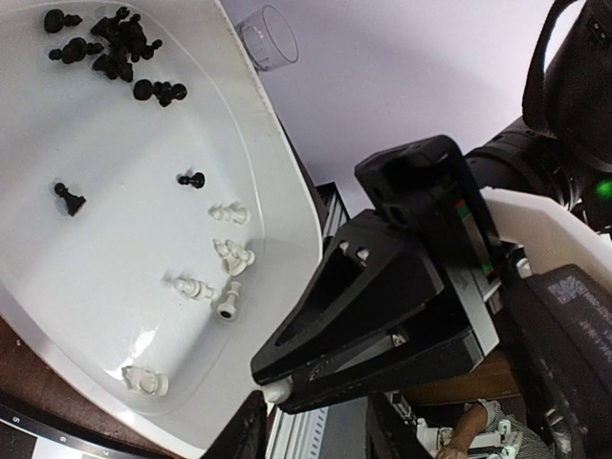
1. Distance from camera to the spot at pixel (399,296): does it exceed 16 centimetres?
No
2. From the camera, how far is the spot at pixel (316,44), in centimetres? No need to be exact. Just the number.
44
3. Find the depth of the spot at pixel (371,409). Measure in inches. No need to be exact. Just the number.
3
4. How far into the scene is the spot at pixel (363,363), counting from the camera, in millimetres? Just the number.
114
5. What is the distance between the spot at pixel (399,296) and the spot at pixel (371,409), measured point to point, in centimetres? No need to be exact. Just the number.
4
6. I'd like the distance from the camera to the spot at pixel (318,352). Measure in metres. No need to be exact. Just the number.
0.11
